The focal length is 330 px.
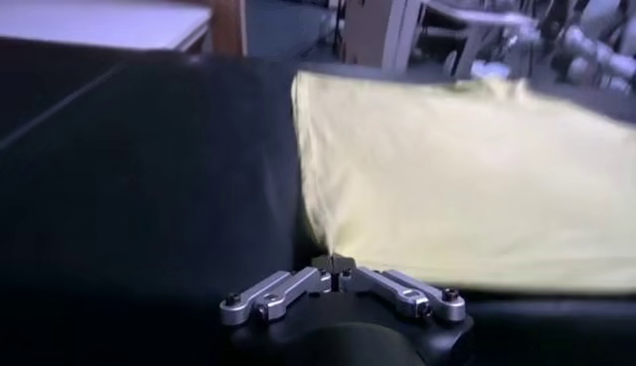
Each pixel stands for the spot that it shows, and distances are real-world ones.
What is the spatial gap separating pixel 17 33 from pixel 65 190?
63.1 cm

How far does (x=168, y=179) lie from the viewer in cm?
38.7

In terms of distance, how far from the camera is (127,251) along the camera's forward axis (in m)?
0.29

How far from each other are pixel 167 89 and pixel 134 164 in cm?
23.9

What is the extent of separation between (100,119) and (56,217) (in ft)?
0.69

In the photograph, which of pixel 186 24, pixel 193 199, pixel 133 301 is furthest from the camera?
pixel 186 24

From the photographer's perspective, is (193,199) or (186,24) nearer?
(193,199)

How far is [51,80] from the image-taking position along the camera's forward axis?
537 mm

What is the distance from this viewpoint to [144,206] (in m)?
0.34

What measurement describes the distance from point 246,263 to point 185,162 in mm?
184

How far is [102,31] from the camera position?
2.744 ft

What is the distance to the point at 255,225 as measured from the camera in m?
0.35

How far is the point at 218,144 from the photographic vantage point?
0.47 meters

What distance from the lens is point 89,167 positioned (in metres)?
0.38

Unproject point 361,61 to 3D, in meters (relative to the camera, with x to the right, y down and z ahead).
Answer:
(0.206, -0.596, 1.584)

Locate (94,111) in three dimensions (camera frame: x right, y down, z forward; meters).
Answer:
(-0.332, -0.107, 0.480)

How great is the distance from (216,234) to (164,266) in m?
0.06

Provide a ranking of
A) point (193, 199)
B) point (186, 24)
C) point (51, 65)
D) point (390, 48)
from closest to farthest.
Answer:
1. point (193, 199)
2. point (51, 65)
3. point (186, 24)
4. point (390, 48)

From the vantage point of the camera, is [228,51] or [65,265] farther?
[228,51]

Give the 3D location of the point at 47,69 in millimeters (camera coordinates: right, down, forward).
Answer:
(-474, -200, 565)

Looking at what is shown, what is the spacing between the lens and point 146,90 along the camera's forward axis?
56.8 centimetres

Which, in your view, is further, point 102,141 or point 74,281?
point 102,141

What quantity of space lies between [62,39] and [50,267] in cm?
71.5
